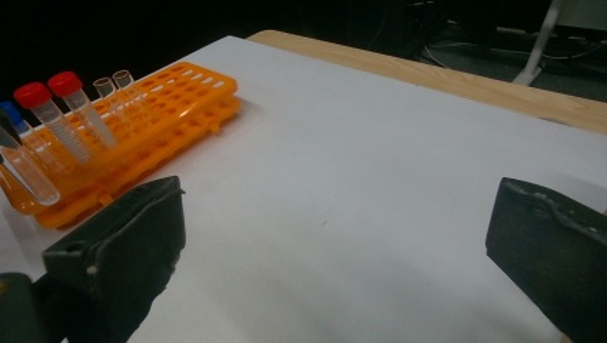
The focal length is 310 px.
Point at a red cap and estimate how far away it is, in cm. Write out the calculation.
Location: (63, 82)
Opposite edges: (53, 91), (76, 76)
Span in pixels = √((76 − 53)² + (91 − 76)²) = 27 px
True span ≈ 2.1 cm
Distance = focal length × true span ÷ span in pixels = 310 × 2.1 ÷ 27 = 24.1 cm
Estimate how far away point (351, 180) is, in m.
0.296
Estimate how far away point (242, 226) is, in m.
0.273
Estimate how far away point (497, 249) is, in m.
0.081
